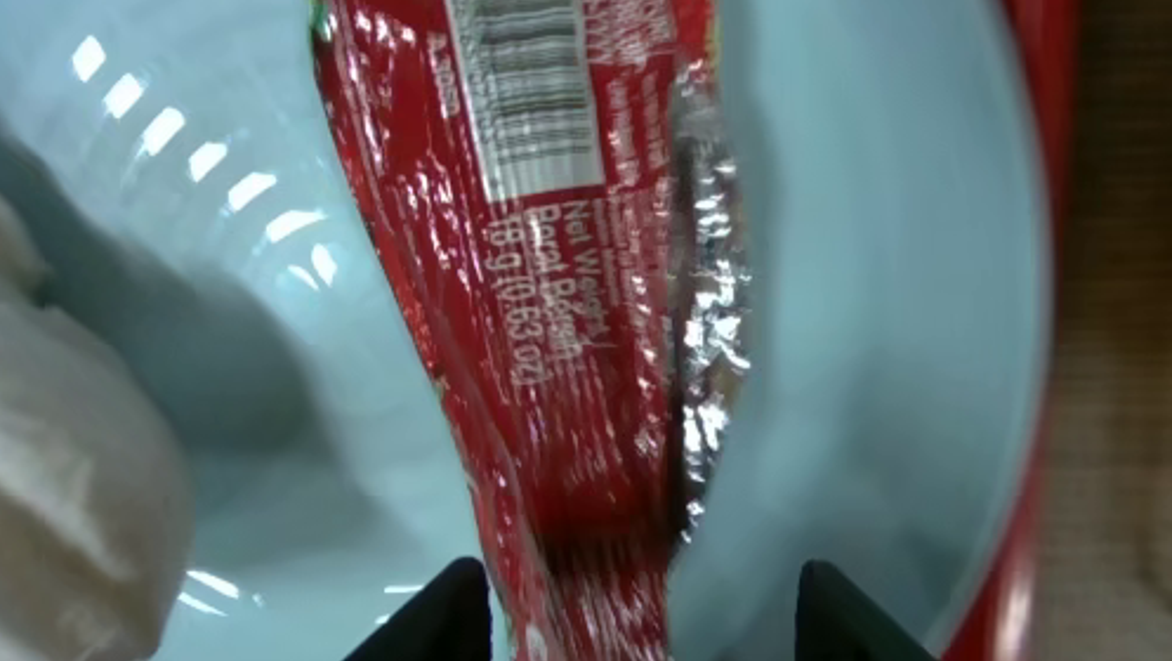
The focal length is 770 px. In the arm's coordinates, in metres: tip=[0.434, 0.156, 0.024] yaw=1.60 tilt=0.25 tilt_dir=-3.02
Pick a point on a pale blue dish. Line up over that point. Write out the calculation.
Pale blue dish: pixel (100, 36)
Going straight down, the gripper lands at: (642, 537)
Error right in the picture ≈ -0.079 m
Error up in the picture ≈ 0.071 m
Picture right, in the arm's axes = (cos(yaw), sin(yaw)) = (cos(1.60), sin(1.60)) = (-0.029, 1.000)
Picture up, in the arm's axes = (-sin(yaw), cos(yaw)) = (-1.000, -0.029)
Move = error right * picture right + error up * picture up = -0.079 * (-0.029, 1.000) + 0.071 * (-1.000, -0.029) = (-0.069, -0.081) m
Goal = tip + move = (0.434, 0.156) + (-0.069, -0.081) = (0.365, 0.075) m
Distance to move = sqrt((-0.069)^2 + (-0.081)^2) = 0.106 m
Lined up before the move (within 0.02 m)? 0.106 >= 0.02, so no
